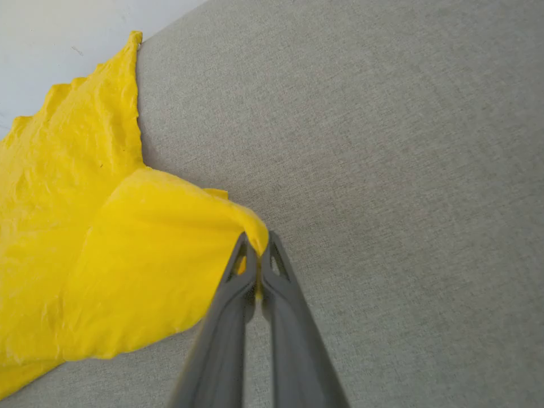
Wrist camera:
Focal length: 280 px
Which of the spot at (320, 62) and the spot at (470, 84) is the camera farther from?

The spot at (320, 62) is deeper.

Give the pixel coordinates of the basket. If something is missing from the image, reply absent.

absent

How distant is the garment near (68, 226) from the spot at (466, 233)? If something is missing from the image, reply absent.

About 10.6 inches, straight-line.

